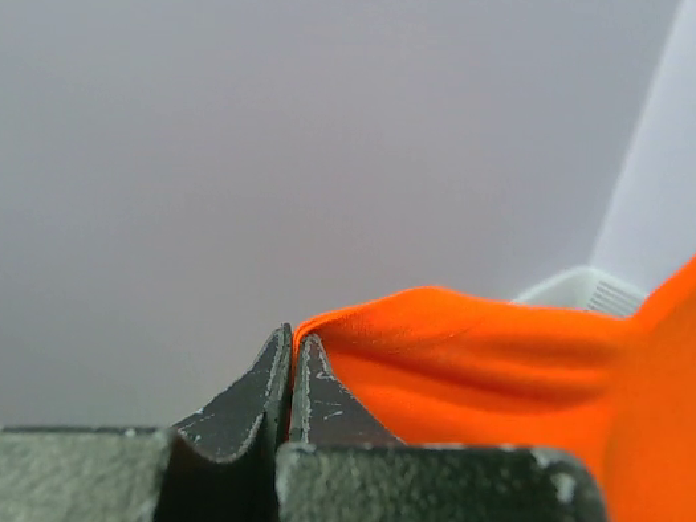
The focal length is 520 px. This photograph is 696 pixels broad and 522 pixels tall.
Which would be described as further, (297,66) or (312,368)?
(297,66)

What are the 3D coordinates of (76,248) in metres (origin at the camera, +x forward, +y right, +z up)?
(0.494, -0.267, 0.012)

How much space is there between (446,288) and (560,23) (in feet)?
1.34

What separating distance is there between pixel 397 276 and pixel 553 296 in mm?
417

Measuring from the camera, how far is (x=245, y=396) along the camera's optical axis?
9.3 centimetres

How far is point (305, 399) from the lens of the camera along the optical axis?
9.2 centimetres

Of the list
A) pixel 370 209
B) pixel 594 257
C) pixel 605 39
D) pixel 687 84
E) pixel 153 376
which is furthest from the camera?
pixel 594 257

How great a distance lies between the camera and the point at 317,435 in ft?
0.25

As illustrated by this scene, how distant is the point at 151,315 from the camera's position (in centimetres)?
57.8

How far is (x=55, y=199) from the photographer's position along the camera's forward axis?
1.523 feet

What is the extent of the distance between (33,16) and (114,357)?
0.35 meters

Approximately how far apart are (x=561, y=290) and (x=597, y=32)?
478mm

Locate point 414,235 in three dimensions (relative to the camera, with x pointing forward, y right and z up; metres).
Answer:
(0.756, 0.094, 0.036)

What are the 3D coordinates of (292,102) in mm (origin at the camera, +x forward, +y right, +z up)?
(550, -59, 166)

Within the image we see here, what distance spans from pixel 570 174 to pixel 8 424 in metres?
0.89

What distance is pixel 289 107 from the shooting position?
0.55m

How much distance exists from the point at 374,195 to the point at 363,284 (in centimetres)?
13.9

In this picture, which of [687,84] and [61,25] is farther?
[687,84]

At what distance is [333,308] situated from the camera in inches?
29.10

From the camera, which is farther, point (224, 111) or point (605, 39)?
point (605, 39)

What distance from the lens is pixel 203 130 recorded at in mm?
510

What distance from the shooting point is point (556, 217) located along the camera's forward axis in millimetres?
941

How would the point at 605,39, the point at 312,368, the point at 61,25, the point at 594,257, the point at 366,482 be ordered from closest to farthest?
the point at 366,482, the point at 312,368, the point at 61,25, the point at 605,39, the point at 594,257
